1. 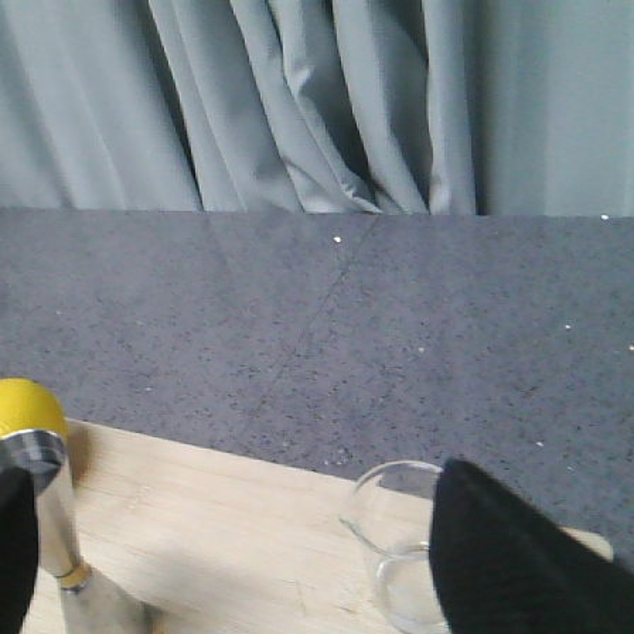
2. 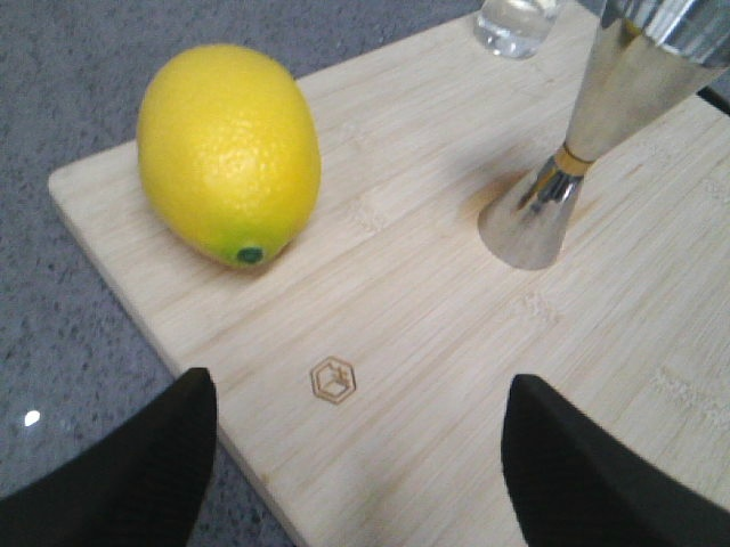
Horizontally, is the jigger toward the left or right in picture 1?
left
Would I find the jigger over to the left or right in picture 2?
right
